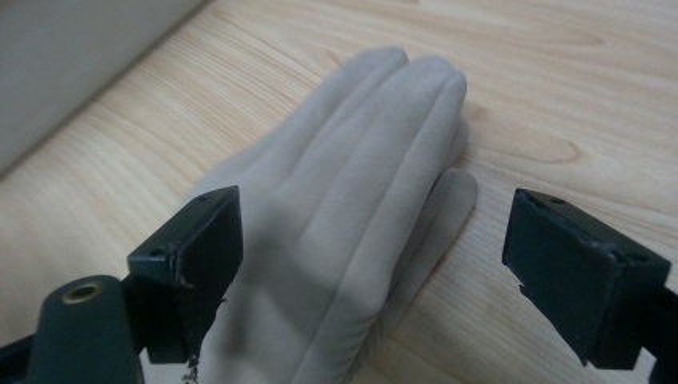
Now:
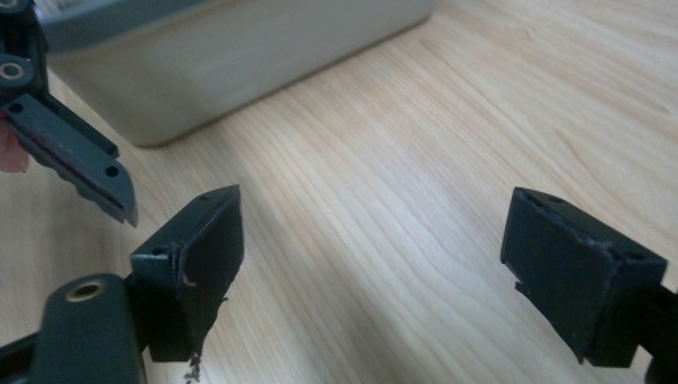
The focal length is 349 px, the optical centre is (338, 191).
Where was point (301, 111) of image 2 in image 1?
[109, 115]
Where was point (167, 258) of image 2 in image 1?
on the gripper
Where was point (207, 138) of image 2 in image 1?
[27, 170]
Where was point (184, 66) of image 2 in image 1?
out of view
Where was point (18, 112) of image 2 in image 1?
moved
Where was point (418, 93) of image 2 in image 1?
[209, 62]
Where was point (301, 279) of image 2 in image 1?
[110, 262]
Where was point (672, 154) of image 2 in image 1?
[420, 36]
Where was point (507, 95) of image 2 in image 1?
[285, 34]
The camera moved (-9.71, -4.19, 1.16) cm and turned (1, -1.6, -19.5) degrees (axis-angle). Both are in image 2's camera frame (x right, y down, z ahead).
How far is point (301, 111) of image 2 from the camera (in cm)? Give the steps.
Same point in image 1: (109, 115)
Lens distortion: small
Without the rotation = (109, 115) rotated by (-1, 1.6, 19.5) degrees = (160, 54)
Shift in x = 160 - 301 = -141 px
Pixels from centre = 160 - 338 = -178 px
Depth = (focal length · move right - pixels from centre · move ahead) / shift = (349 · (-9.71) - (-178) · 1.16) / (-141) = (-3388.79 - (-206.48)) / (-141) = -3182.31 / (-141) = 22.6 cm
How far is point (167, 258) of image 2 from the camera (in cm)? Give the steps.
Same point in image 1: it moves with the camera, so can't triangulate
Estimated depth ≈ 6.2 cm
